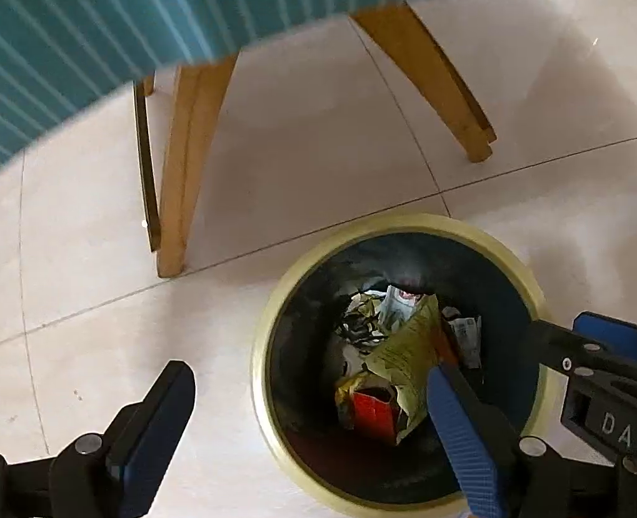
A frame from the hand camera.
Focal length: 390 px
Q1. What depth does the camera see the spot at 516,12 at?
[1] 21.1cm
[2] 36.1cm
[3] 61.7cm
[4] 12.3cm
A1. [3]

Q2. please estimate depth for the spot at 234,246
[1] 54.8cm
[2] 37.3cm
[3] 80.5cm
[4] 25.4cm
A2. [1]

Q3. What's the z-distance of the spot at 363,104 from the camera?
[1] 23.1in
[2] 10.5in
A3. [1]

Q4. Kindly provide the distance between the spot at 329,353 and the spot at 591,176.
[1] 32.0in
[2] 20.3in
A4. [2]

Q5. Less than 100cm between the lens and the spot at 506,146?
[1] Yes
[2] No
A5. [1]

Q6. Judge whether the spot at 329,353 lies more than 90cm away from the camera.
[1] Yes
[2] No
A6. [2]

